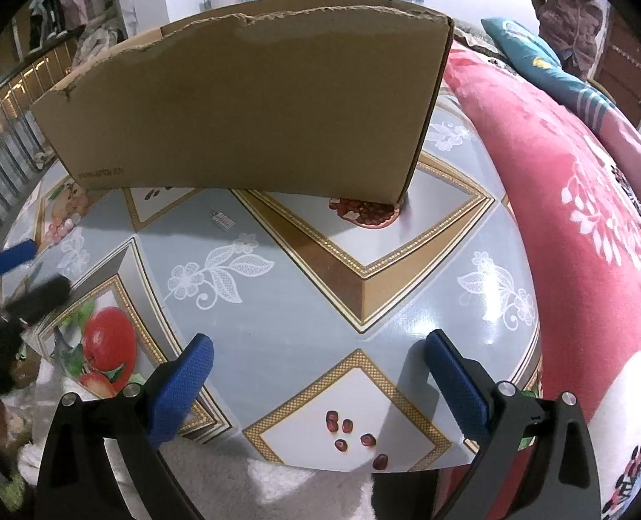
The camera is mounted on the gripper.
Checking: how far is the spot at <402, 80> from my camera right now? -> 8.6cm.
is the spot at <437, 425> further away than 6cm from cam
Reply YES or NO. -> YES.
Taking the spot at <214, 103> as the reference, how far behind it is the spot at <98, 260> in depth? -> 3.0cm.
